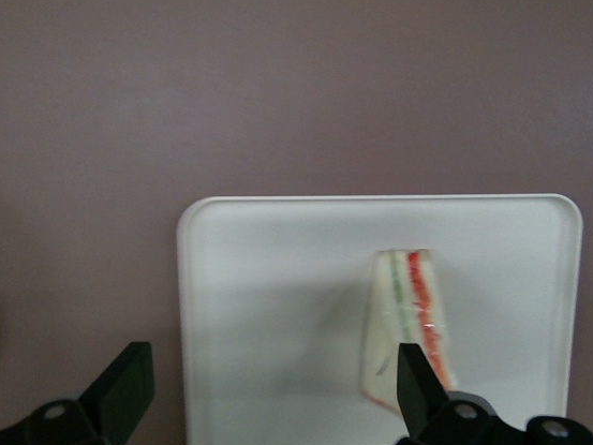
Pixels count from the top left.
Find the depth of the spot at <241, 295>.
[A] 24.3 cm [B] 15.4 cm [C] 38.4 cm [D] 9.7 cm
[C] 38.4 cm
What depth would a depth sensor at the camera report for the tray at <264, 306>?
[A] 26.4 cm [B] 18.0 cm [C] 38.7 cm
[C] 38.7 cm
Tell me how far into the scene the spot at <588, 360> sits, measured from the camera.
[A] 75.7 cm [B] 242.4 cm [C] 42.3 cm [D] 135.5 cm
[C] 42.3 cm
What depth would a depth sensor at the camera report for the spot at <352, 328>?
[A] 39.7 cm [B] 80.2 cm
[A] 39.7 cm
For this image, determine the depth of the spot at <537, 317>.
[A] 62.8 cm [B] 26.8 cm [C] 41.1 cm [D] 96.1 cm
[C] 41.1 cm
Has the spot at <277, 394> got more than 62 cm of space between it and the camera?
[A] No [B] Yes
[A] No
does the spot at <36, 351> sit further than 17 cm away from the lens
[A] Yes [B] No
[A] Yes
